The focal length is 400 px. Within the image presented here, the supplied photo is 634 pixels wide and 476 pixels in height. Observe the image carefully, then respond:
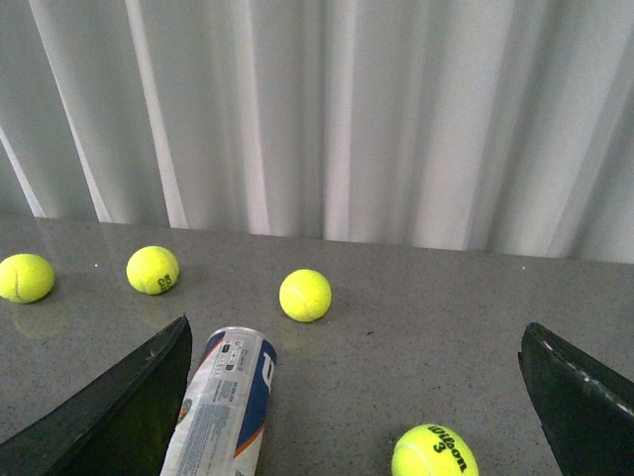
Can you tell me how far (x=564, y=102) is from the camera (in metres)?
0.56

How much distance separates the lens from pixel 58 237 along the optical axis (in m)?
0.71

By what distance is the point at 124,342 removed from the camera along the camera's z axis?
0.49m

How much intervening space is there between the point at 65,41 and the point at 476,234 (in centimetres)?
72.6

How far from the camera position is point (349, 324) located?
52.2 centimetres

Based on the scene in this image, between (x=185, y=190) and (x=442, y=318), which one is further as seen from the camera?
(x=185, y=190)

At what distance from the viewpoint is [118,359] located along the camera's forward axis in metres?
0.47

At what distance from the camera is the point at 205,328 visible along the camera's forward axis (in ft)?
1.68

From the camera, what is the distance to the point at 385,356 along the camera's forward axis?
47.3 cm

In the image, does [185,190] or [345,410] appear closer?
[345,410]

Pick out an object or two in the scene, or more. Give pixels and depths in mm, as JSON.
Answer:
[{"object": "can", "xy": [223, 407], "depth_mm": 335}]

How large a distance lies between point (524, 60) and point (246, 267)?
0.51 meters

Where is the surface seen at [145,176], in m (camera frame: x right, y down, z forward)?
(-0.319, -0.123, 0.727)

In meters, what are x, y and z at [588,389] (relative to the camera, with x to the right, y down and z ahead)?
(0.054, 0.029, 0.077)

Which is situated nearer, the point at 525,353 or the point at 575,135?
the point at 525,353

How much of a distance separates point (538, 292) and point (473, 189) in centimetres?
18.5

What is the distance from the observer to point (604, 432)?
0.243ft

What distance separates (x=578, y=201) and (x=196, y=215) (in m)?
0.66
